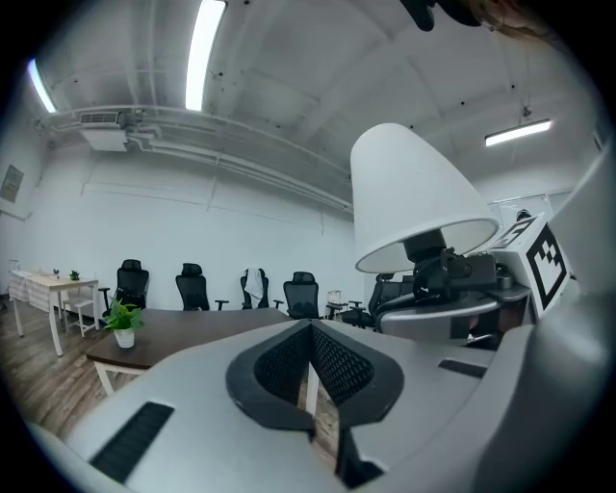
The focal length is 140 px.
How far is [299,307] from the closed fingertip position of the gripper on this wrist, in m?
1.817

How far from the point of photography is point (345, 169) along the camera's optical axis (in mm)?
2516

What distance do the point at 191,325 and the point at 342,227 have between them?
3744mm

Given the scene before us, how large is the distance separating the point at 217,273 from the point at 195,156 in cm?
190.3

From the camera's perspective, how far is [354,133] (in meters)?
2.376

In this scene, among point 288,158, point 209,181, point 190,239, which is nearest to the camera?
point 190,239

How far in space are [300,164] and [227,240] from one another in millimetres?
2159

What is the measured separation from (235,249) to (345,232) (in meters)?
2.808

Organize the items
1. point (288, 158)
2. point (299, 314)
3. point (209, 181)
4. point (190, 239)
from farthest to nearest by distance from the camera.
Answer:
point (288, 158) > point (209, 181) > point (190, 239) > point (299, 314)

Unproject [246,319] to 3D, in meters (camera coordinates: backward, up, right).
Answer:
(-1.024, -0.556, -0.477)

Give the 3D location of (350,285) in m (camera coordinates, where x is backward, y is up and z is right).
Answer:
(-3.747, -1.001, 1.148)

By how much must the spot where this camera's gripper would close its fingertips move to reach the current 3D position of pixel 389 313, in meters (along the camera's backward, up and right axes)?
(-0.004, -0.005, 0.065)

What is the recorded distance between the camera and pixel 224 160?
1947 millimetres

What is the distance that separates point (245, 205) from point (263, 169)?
2.422 feet

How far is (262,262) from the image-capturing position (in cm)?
256.6

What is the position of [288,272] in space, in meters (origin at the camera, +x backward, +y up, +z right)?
(-2.816, -0.488, -0.386)

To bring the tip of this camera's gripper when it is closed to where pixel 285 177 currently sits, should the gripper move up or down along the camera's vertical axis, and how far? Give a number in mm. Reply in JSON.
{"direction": "up", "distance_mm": 1299}

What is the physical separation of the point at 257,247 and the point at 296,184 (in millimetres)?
1391

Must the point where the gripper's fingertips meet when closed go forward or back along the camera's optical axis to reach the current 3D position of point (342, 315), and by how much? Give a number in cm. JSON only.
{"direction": "forward", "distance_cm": 193.6}

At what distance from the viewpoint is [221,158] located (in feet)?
6.153

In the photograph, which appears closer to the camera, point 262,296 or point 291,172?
point 262,296

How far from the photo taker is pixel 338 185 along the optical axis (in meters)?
3.538

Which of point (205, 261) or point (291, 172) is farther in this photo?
point (291, 172)

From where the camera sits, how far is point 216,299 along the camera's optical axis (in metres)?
2.034

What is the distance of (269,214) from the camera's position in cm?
277.2

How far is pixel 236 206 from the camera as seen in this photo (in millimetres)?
2432
